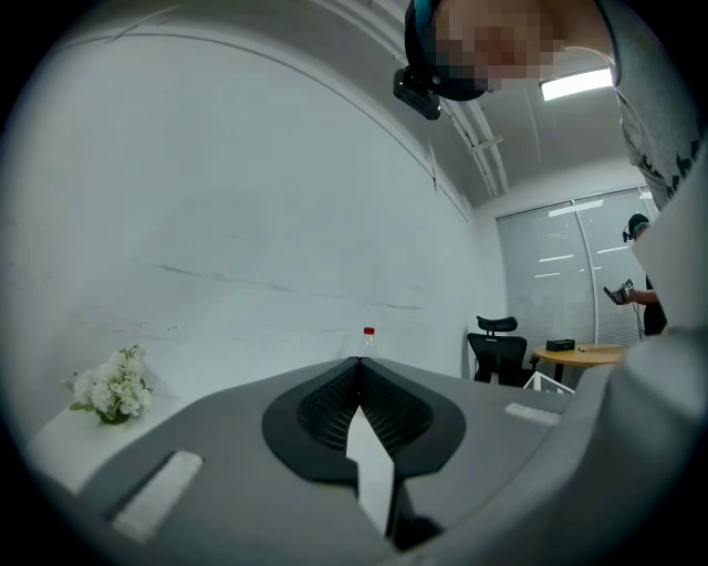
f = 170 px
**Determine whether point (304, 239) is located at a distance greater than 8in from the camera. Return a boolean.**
True

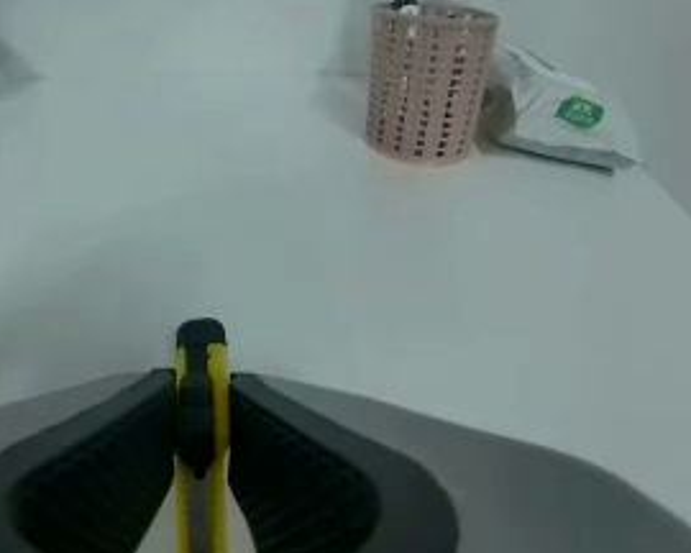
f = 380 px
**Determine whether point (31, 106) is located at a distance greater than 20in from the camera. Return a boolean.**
False

